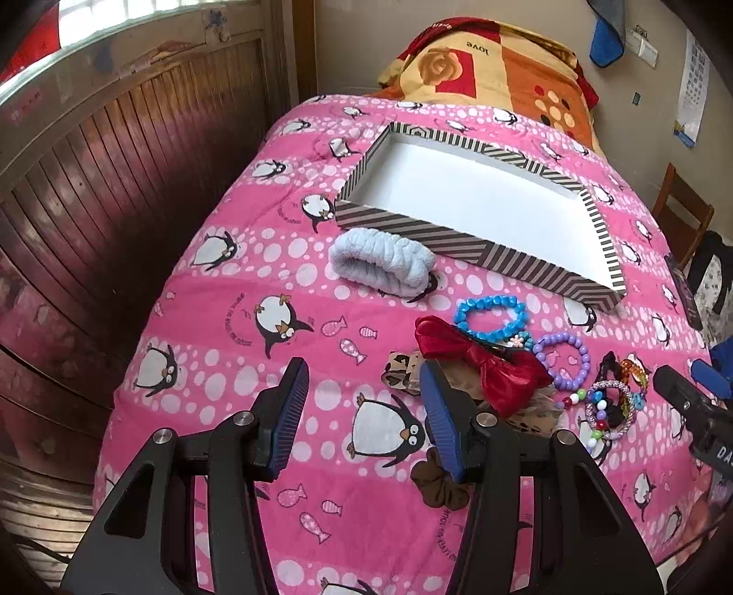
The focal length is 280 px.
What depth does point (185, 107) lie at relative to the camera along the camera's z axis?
0.303 meters

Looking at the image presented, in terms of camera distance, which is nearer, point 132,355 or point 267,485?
point 267,485

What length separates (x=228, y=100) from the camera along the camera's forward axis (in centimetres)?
40.3

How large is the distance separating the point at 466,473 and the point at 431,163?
0.386 metres

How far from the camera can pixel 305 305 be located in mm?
232

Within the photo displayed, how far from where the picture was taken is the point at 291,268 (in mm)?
251

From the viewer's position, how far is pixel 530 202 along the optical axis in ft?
1.072

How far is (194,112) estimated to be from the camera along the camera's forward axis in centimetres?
33.0

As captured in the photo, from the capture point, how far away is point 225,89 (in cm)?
37.7

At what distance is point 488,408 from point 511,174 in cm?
36.5

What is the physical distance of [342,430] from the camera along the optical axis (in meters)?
0.178

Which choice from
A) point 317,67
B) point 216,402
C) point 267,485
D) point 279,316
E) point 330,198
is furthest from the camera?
point 317,67

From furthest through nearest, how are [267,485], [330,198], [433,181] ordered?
1. [433,181]
2. [330,198]
3. [267,485]

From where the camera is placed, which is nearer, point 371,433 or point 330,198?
point 371,433

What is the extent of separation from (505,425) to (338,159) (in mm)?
377

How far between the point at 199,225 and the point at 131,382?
35.8 centimetres

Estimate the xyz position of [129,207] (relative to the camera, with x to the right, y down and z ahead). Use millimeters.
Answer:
(-310, -124, 266)

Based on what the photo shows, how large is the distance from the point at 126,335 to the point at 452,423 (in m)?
0.421

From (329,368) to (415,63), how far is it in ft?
2.221

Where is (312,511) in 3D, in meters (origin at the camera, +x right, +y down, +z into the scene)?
(-0.032, 0.137, 0.145)

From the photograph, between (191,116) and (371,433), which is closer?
(371,433)

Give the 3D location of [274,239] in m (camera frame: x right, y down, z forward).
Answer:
(-0.088, -0.061, 0.268)

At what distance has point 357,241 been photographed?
0.715 feet
